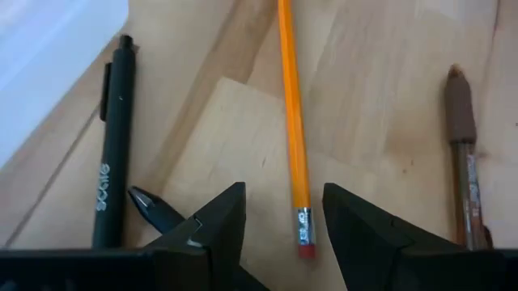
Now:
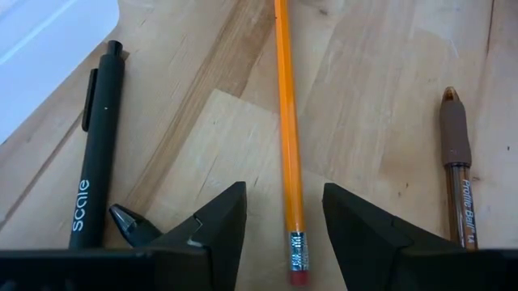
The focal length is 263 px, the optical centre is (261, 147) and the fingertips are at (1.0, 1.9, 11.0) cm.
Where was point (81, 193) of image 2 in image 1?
[103, 177]
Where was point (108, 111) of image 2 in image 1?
[123, 102]
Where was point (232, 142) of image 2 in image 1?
[239, 127]
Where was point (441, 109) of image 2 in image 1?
[446, 87]
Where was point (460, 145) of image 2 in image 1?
[465, 122]
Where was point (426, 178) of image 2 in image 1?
[431, 155]
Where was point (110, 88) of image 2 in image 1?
[123, 81]
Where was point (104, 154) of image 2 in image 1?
[121, 141]
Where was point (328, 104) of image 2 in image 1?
[332, 87]
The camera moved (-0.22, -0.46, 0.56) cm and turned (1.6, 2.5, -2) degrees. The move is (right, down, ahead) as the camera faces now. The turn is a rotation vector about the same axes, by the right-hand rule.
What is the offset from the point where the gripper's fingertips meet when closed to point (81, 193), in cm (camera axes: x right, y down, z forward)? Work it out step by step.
Same point in image 1: (103, 177)
Lens distortion: small
Corrected for the turn = (103, 177) rotated by (-1.6, -2.5, 2) degrees = (85, 179)
Disparity in y = 179 − 193 = -14 px
Pixels from centre = 179 − 147 = 32 px
Depth = (focal length × move down − pixels from centre × move ahead) ÷ disparity = (263 × (-0.46) − 32 × 0.56) ÷ (-14) = (-120.98 − 17.92) ÷ (-14) = -138.9 ÷ (-14) = 9.9 cm
Right of the camera = (x − centre x) × depth ÷ focal length = (81 − 261) × 9.9 ÷ 263 = -6.8 cm
Down from the camera = (y − centre y) × depth ÷ focal length = (193 − 147) × 9.9 ÷ 263 = 1.7 cm
From the fingertips = (right, down, depth) − fingertips = (-6.8, 1.7, 9.9) − (1.0, 1.9, 11.0) = (-7.8, -0.2, -1.1) cm
Between the fingers? no
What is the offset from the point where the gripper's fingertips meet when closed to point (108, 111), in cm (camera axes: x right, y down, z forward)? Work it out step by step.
Same point in image 1: (123, 102)
Lens distortion: small
Corrected for the turn = (123, 102) rotated by (-1.6, -2.5, 2) degrees = (110, 103)
Disparity in y = 103 − 111 = -8 px, too small to triangulate
Estimated depth ≈ 11.0 cm
Right of the camera = (x − centre x) × depth ÷ focal length = (108 − 261) × 11.0 ÷ 263 = -6.4 cm
Down from the camera = (y − centre y) × depth ÷ focal length = (111 − 147) × 11.0 ÷ 263 = -1.5 cm
From the fingertips = (right, down, depth) − fingertips = (-6.4, -1.5, 11.0) − (1.0, 1.9, 11.0) = (-7.4, -3.4, 0.0) cm
Between the fingers? no
